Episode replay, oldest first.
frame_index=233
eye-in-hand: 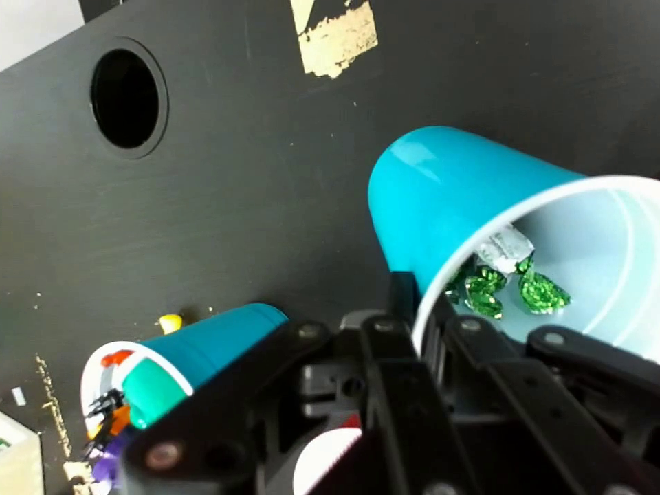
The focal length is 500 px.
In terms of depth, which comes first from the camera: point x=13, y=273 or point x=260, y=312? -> Point x=260, y=312
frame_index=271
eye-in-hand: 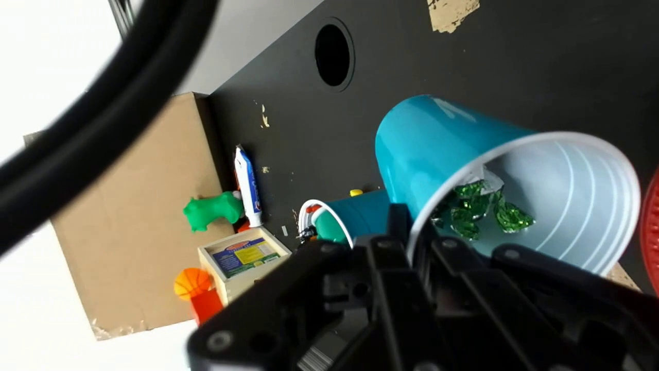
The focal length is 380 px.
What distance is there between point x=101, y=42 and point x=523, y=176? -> Approximately 1353 mm
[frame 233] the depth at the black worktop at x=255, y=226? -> Approximately 354 mm
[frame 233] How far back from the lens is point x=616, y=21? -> Approximately 237 mm
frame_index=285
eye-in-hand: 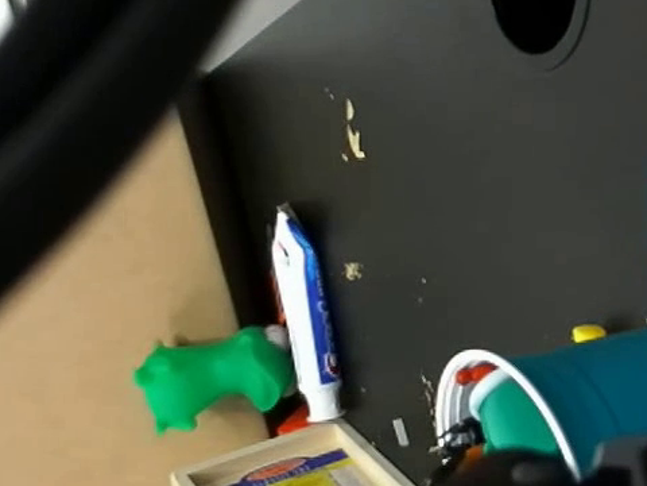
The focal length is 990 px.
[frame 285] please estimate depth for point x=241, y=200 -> Approximately 906 mm
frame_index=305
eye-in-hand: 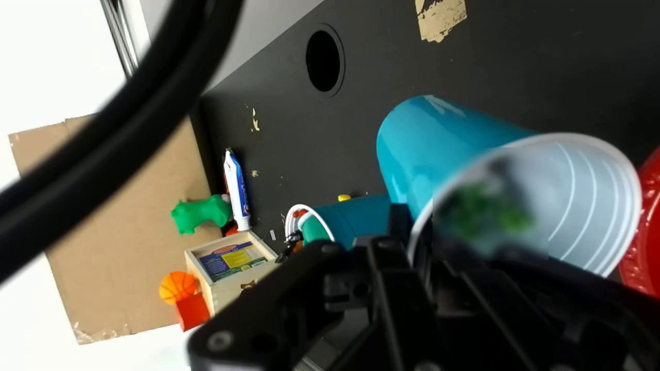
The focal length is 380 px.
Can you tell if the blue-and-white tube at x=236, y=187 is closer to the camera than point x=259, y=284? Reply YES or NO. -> NO
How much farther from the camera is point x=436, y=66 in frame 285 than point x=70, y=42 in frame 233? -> 168 mm
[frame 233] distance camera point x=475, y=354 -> Approximately 118 mm
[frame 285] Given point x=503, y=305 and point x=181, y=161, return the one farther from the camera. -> Point x=181, y=161
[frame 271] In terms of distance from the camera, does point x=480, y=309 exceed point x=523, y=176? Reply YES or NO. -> NO
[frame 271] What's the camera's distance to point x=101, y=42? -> Approximately 1182 mm
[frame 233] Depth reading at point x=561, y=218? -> Approximately 211 mm
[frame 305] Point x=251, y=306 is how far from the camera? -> Approximately 96 mm
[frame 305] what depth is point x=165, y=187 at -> Approximately 833 mm
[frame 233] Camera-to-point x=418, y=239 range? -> Approximately 163 mm
